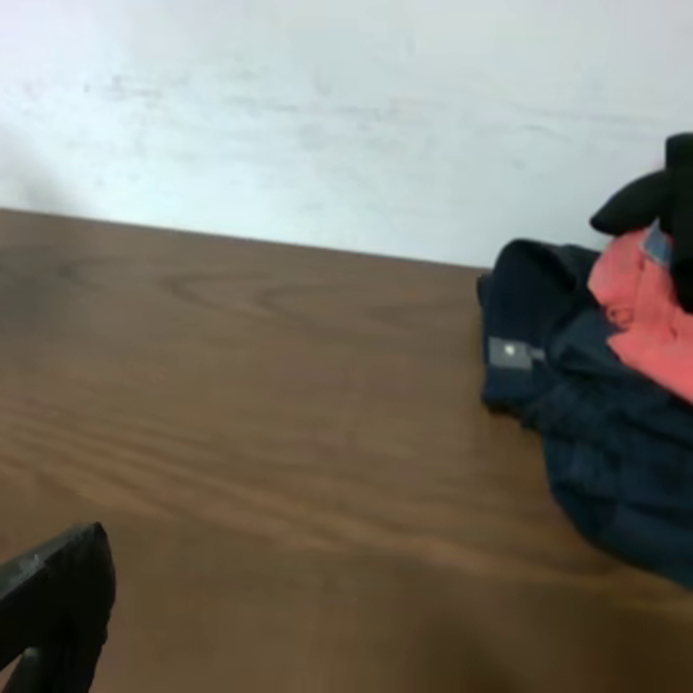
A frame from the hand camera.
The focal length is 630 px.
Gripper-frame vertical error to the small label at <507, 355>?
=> The gripper should go 4.5 in down.
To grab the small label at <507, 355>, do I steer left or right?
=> My answer: right.
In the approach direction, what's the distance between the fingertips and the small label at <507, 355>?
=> 12.5 in along the approach axis.
